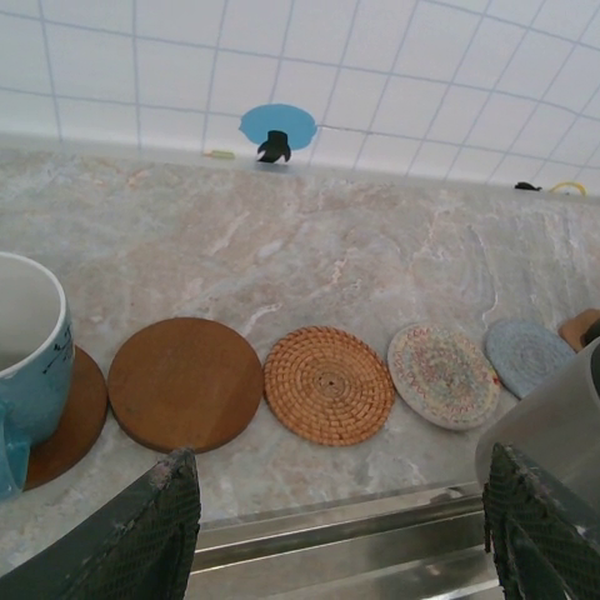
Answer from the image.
(1) In standard pixel coordinates, does the blue cup at <5, 340> have a larger x-coordinate than the grey cup at <591, 428>?
Solution: No.
(2) Which edge should a side-to-side scan start from, right or left, if the grey cup at <591, 428> is meant to come ahead of the blue cup at <5, 340>?
Solution: Right.
